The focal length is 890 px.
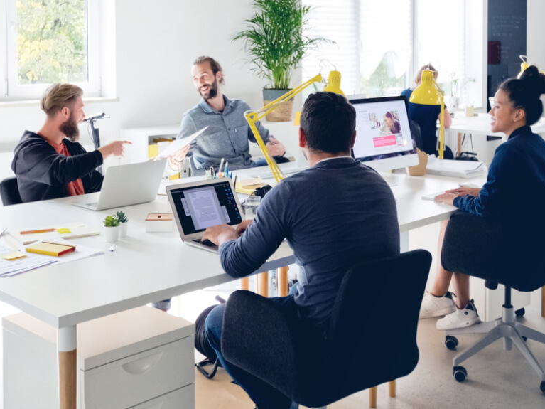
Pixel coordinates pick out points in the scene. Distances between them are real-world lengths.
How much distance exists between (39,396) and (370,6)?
20.2ft

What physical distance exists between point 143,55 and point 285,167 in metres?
2.13

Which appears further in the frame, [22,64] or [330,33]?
[330,33]

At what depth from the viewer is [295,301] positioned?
94.0 inches

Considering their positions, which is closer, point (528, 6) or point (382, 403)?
point (382, 403)

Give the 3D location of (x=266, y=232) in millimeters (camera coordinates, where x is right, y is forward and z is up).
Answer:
(-14, 2309, -74)

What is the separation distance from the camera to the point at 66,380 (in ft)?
7.32

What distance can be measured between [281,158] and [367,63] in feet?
12.0

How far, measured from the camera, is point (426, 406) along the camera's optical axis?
3.15 m

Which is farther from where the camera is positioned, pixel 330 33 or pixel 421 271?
pixel 330 33

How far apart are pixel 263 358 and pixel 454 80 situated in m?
6.83

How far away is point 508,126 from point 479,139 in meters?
5.84

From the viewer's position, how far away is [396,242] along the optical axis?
7.88 ft

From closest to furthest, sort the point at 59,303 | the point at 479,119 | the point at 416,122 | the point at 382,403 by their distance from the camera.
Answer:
the point at 59,303 → the point at 382,403 → the point at 416,122 → the point at 479,119

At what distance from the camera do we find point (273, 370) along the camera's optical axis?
2318 mm

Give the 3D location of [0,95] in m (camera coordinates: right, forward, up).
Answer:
(-1.68, 5.67, 0.67)

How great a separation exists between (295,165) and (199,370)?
1.29 m

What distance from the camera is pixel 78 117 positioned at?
3.73 m

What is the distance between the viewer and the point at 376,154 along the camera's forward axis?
3.94 meters

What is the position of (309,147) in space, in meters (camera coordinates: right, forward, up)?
(0.10, 2.38, 0.15)

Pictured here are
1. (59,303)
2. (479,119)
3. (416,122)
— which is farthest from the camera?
(479,119)

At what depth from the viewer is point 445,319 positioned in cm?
393

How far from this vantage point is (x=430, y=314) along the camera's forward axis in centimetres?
408
